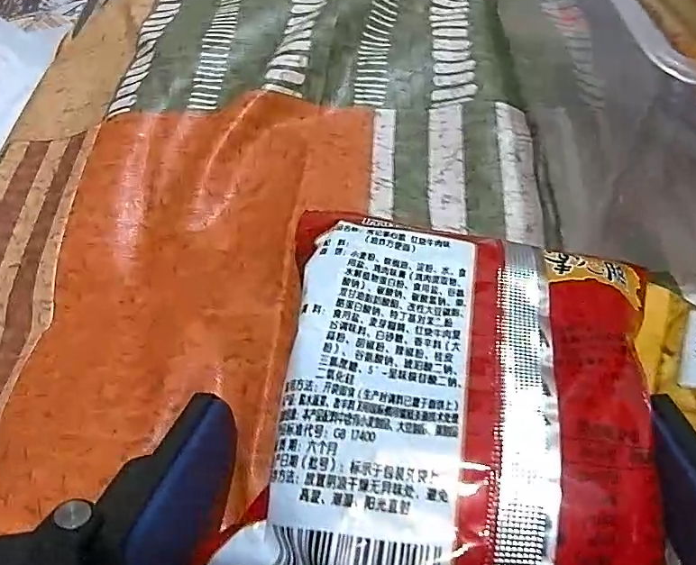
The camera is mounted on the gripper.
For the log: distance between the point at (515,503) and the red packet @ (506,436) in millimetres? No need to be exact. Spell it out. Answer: Twelve millimetres
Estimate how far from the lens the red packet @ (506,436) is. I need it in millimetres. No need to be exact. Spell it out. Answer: Eighty-six millimetres
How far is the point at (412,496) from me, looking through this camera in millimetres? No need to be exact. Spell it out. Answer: Eighty-one millimetres
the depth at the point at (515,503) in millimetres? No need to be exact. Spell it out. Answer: Seventy-eight millimetres
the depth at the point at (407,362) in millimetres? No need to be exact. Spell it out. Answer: Ninety-eight millimetres
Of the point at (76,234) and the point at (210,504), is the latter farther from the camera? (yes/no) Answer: No
